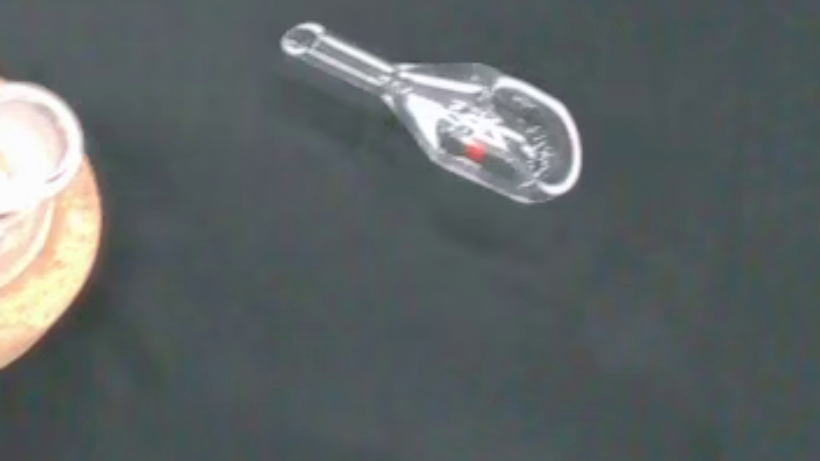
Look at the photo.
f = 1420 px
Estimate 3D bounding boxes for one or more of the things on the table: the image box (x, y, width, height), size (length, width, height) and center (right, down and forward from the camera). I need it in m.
- clear glass flask: [282, 23, 300, 180]; [0.105, 0.032, 0.019]; [0.010, -0.040, 0.461] m

